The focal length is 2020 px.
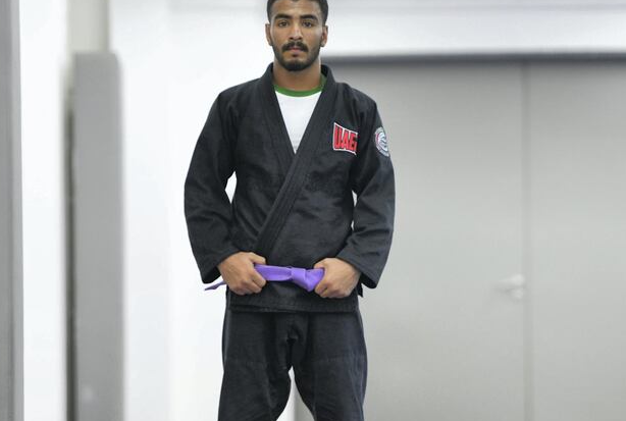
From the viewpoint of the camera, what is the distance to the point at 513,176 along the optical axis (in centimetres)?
1144

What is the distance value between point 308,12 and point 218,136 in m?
0.37

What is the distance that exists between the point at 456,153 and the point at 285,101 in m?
6.83

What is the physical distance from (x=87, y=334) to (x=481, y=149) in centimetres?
395

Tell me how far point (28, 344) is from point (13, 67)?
2.66m

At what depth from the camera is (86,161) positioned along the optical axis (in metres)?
8.07

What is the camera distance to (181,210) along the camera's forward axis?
11.0 m

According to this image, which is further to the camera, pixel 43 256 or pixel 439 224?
pixel 439 224

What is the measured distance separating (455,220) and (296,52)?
692 centimetres

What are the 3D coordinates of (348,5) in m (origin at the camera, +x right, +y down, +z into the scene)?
(0.20, -1.14, 11.24)

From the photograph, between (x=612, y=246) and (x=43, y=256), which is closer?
(x=43, y=256)

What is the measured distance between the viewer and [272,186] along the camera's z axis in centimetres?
452

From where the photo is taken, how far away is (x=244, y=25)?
441 inches

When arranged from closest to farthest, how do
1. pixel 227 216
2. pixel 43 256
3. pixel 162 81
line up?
1. pixel 227 216
2. pixel 43 256
3. pixel 162 81

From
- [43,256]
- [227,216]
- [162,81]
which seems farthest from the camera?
[162,81]

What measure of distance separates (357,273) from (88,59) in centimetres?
377

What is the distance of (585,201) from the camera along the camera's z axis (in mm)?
11445

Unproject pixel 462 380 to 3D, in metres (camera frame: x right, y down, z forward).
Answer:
(0.84, 0.96, 11.34)

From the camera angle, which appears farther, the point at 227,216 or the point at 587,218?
the point at 587,218

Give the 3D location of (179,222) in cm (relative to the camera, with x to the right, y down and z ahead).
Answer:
(-74, 7, 1115)

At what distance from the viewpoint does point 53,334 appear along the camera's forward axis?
7.64 meters

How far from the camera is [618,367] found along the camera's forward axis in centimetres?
1136

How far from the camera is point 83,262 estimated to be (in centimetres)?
806
